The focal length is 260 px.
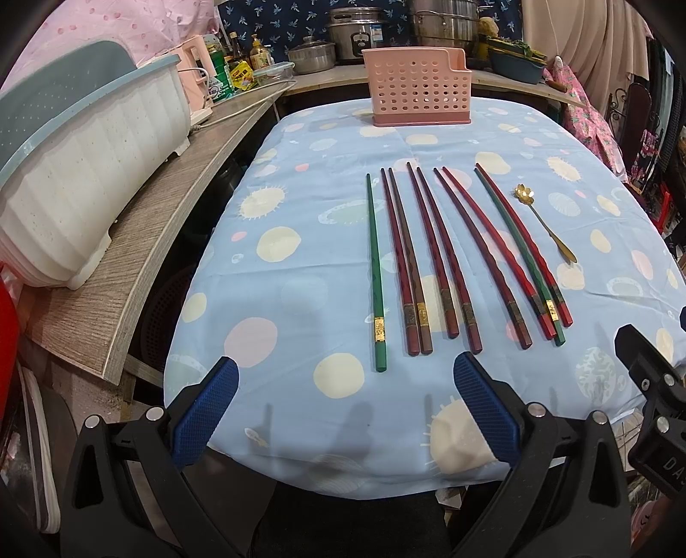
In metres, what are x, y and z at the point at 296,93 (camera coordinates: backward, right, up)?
(-0.654, -0.145, 0.563)

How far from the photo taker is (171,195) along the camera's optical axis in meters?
0.26

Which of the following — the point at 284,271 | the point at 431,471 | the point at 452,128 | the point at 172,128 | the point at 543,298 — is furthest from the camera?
the point at 452,128

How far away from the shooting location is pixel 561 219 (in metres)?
0.22

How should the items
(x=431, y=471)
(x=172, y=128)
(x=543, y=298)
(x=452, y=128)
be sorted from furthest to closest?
(x=452, y=128), (x=172, y=128), (x=543, y=298), (x=431, y=471)

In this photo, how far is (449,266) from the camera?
21.5cm

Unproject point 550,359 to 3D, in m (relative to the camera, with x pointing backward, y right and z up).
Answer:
(-0.147, 0.156, -0.061)

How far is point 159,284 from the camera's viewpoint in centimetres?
53.1

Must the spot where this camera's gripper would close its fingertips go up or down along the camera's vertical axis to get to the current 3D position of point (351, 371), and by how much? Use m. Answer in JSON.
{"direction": "down", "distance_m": 0.030}

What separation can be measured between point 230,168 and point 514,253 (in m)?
0.60

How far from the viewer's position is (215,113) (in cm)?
50.8

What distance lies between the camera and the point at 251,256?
0.26 meters

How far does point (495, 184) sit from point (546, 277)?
142 millimetres

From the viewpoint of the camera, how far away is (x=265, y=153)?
0.41 meters

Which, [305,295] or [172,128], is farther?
[172,128]

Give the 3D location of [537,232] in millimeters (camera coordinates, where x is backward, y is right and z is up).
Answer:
(-218, 202, 47)

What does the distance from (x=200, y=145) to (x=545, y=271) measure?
20.02 inches

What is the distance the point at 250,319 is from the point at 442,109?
0.45 meters

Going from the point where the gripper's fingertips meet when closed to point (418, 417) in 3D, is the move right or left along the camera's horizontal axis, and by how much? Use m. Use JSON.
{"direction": "right", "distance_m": 0.048}

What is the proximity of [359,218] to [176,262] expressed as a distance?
530 millimetres

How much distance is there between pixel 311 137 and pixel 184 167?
224mm

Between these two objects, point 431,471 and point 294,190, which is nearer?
point 431,471

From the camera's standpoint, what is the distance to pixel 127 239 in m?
0.23

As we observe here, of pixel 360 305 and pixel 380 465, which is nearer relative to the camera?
pixel 380 465

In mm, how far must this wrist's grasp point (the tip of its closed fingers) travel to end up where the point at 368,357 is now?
57

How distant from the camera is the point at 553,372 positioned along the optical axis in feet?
0.46

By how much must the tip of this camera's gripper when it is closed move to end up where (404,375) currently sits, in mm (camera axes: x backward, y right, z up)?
(-38, 41, -31)
